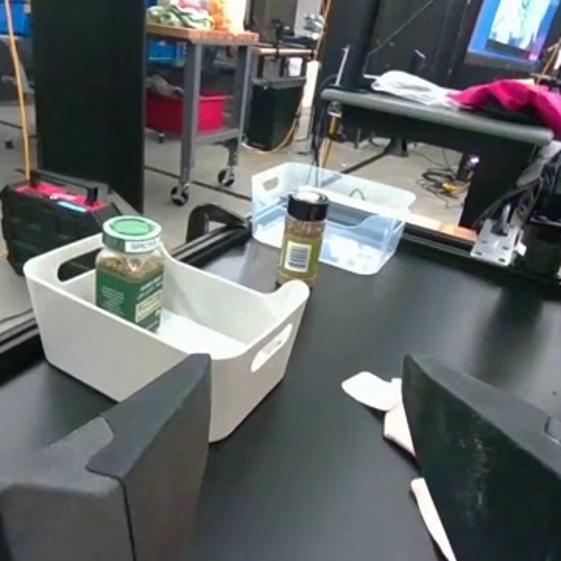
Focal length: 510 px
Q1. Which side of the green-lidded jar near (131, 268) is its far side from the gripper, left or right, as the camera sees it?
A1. left

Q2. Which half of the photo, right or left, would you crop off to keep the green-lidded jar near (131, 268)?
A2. right

